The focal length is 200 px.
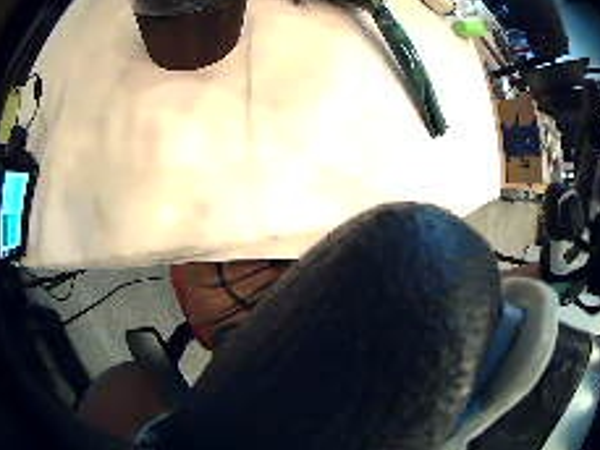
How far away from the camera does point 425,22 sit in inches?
10.23

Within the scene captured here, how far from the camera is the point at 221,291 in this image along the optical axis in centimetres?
33.4

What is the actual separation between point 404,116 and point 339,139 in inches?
5.40

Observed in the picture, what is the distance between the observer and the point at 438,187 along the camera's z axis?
0.314 meters

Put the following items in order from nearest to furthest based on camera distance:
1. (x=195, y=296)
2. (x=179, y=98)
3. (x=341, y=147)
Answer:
(x=179, y=98) → (x=341, y=147) → (x=195, y=296)

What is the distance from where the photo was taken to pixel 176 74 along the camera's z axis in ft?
0.512

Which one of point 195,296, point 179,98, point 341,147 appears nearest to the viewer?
point 179,98

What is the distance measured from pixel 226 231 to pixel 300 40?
0.821 ft

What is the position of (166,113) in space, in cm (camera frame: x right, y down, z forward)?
(-14.3, -10.3, 16.4)

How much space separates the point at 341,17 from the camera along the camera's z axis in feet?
0.646

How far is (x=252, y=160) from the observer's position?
8.07 inches

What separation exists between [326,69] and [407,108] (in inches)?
6.06

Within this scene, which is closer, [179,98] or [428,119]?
[179,98]

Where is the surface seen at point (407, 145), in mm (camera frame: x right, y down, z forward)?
(167, -122, 271)

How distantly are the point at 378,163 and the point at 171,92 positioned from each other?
0.272m

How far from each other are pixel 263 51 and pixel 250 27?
4.2 cm

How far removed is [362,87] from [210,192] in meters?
0.239

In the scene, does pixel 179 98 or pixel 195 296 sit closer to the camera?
pixel 179 98

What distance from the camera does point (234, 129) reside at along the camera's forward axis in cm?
19.2

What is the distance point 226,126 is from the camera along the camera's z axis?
189 millimetres

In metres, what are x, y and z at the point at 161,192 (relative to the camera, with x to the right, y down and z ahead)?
(-0.141, -0.025, 0.179)

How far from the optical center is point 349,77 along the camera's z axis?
0.221 m

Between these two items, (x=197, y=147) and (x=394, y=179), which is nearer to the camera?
(x=197, y=147)
